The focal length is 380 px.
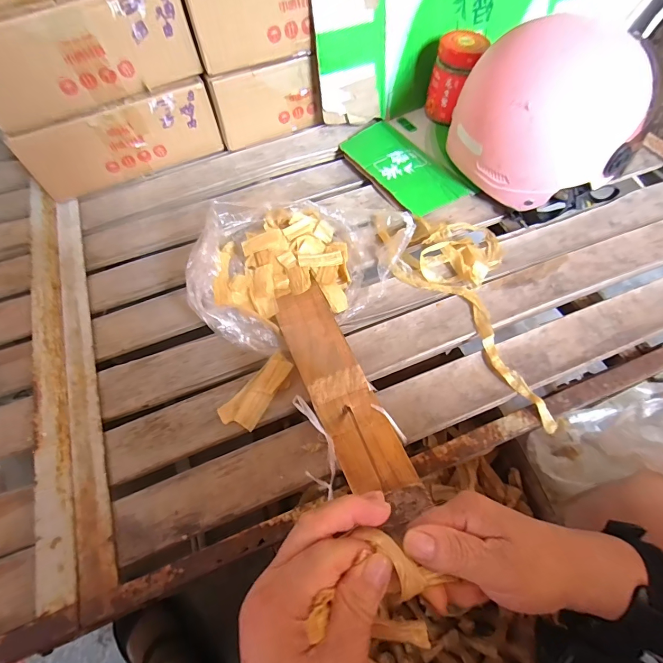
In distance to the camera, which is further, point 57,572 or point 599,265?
point 599,265

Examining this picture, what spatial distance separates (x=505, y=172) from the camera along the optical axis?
0.48 meters

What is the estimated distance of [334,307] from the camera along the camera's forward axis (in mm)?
431

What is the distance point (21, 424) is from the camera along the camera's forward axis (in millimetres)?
404

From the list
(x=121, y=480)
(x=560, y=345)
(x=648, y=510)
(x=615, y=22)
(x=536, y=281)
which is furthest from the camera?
(x=615, y=22)

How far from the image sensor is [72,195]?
56.8 centimetres

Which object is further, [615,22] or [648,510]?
[615,22]

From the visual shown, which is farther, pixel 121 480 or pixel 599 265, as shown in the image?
pixel 599 265

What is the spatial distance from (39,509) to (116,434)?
89 millimetres

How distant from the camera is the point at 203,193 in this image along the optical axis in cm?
56.5

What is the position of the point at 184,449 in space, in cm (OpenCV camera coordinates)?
(-14.7, 11.8, 38.0)

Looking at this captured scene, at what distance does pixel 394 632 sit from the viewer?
20.3 cm

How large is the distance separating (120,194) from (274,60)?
0.30 m

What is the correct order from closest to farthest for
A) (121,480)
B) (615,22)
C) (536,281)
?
(121,480) → (536,281) → (615,22)

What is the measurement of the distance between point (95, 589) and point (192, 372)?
207 mm

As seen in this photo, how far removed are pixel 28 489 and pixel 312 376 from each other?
313 millimetres

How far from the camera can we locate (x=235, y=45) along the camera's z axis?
0.49 metres

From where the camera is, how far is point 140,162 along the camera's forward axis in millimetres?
570

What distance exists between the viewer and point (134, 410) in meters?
0.41

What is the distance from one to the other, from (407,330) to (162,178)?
0.45 meters

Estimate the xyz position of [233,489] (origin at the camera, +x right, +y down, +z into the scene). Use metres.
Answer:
(-0.094, 0.152, 0.363)

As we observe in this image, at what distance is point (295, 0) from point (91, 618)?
27.35 inches

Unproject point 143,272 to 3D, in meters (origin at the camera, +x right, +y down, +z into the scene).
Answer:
(-0.242, -0.076, 0.488)
